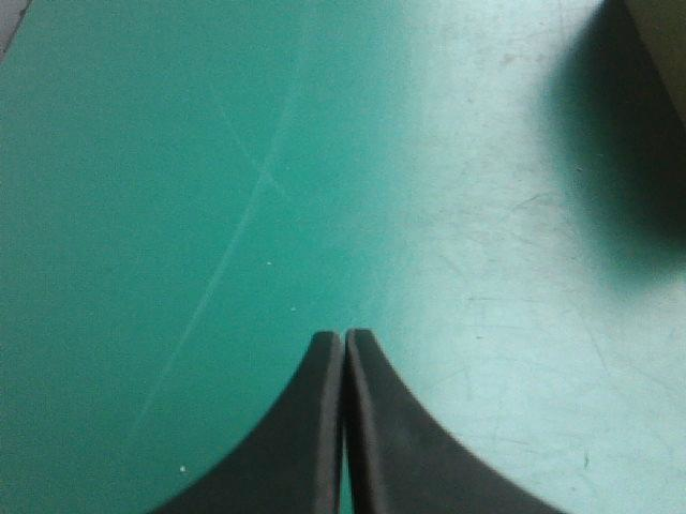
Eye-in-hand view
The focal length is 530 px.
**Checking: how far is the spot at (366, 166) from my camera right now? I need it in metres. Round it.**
~0.29 metres

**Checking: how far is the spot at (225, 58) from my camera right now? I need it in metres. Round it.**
~0.33 metres

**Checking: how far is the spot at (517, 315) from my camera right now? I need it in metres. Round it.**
~0.25 metres

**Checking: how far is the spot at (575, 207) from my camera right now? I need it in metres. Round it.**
~0.27 metres

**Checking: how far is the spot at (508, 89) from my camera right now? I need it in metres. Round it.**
~0.30 metres

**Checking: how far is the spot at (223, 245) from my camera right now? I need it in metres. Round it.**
~0.28 metres

